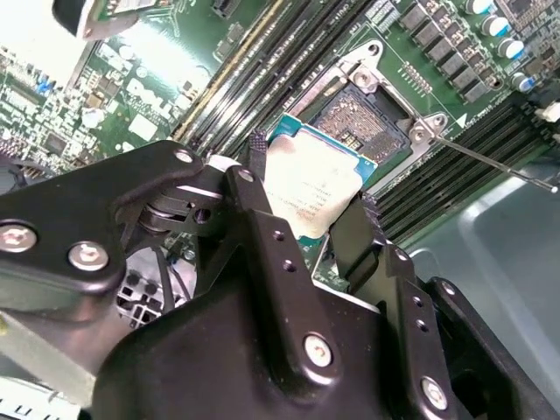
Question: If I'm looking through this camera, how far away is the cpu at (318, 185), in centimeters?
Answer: 14.6

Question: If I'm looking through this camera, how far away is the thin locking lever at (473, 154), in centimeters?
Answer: 16.6

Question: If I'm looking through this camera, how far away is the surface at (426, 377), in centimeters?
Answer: 6.9

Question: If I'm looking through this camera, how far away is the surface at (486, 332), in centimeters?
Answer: 9.7

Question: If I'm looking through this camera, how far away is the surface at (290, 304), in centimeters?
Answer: 6.8

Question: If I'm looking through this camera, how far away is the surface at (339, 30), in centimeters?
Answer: 16.6

